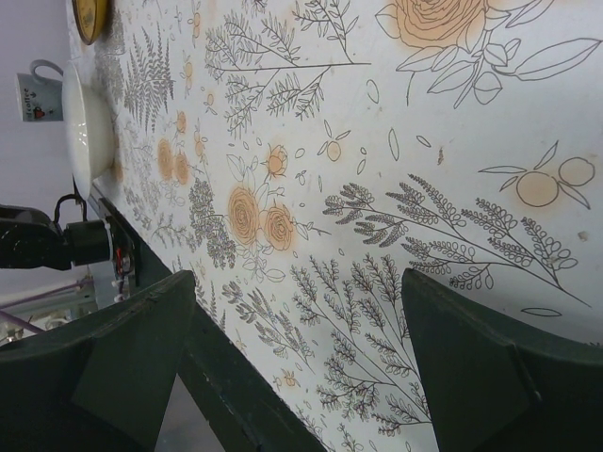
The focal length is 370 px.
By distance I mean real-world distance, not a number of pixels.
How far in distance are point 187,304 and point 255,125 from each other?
126 millimetres

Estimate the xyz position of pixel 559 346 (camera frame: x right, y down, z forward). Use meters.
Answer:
(0.052, 0.023, 0.073)

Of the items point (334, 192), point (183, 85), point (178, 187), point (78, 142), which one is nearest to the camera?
point (334, 192)

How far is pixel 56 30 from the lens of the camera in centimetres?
64.9

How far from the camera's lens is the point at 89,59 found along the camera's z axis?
539mm

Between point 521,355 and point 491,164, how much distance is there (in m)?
0.072

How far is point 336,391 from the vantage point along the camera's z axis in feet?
0.654

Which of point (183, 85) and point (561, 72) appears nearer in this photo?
point (561, 72)

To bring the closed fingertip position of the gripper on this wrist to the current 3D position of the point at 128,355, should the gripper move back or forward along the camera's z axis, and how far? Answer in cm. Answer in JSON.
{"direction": "back", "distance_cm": 5.7}

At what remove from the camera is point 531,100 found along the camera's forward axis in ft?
0.357

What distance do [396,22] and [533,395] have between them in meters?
0.132

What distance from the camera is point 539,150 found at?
109 mm

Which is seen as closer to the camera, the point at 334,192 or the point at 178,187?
the point at 334,192

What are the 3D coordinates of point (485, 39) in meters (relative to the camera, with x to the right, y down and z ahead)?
(0.058, -0.061, 0.116)

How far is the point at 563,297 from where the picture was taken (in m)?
0.110

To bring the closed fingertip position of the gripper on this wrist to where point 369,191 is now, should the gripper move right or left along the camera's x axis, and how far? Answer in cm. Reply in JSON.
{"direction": "right", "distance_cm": 3.1}

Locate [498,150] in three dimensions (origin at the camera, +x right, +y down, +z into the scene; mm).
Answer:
(63, -26, 118)

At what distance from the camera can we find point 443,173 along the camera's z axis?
13.4 centimetres

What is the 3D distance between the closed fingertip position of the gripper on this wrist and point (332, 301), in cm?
5.0

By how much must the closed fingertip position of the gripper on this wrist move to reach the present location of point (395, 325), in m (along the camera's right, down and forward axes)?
(0.042, 0.023, 0.013)

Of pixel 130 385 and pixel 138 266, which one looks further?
pixel 138 266

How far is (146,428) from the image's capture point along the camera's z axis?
102 millimetres

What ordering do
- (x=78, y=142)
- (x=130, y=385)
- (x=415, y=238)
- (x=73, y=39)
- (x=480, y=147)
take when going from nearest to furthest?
(x=130, y=385), (x=480, y=147), (x=415, y=238), (x=78, y=142), (x=73, y=39)

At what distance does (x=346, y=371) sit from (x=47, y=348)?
150 mm

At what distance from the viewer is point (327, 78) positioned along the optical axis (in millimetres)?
172

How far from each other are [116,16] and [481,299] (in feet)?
1.542
